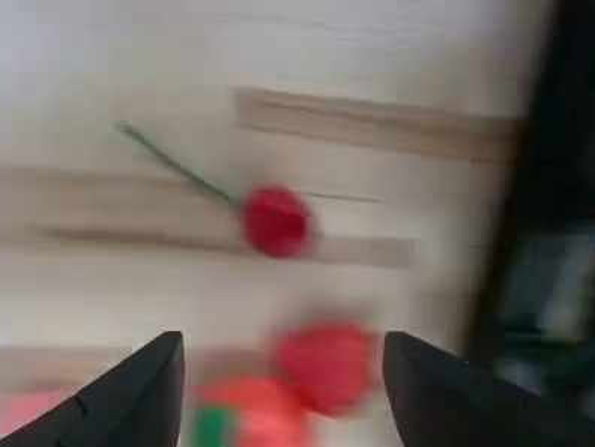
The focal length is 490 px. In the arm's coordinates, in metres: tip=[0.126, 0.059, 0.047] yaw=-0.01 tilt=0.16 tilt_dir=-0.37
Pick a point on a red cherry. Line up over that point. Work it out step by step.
Red cherry: pixel (277, 218)
Where the gripper would land: (253, 252)
Gap right in the image: about 0.007 m
Gap up in the image: about 0.013 m
Image right, in the arm's axes = (cos(yaw), sin(yaw)) = (cos(-0.01), sin(-0.01)) = (1.000, -0.010)
Image up, in the arm's axes = (-sin(yaw), cos(yaw)) = (0.010, 1.000)
Move = gap right * image right + gap up * image up = 0.007 * (1.000, -0.010) + 0.013 * (0.010, 1.000) = (0.007, 0.013) m
Target = tip + move = (0.126, 0.059) + (0.007, 0.013) = (0.133, 0.072) m
Length of the move = sqrt(0.007^2 + 0.013^2) = 0.015 m
Lined up already (within 0.02 m)? 0.015 < 0.02, so yes
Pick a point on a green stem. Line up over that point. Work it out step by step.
Green stem: pixel (123, 127)
Where the gripper would land: (253, 252)
Gap right in the image: about -0.038 m
Gap up in the image: about 0.042 m
Image right, in the arm's axes = (cos(yaw), sin(yaw)) = (cos(-0.01), sin(-0.01)) = (1.000, -0.010)
Image up, in the arm's axes = (-sin(yaw), cos(yaw)) = (0.010, 1.000)
Move = gap right * image right + gap up * image up = -0.038 * (1.000, -0.010) + 0.042 * (0.010, 1.000) = (-0.038, 0.042) m
Target = tip + move = (0.126, 0.059) + (-0.038, 0.042) = (0.088, 0.101) m
Length of the move = sqrt((-0.038)^2 + 0.042^2) = 0.057 m
Lined up already (within 0.02 m)? 0.057 >= 0.02, so no
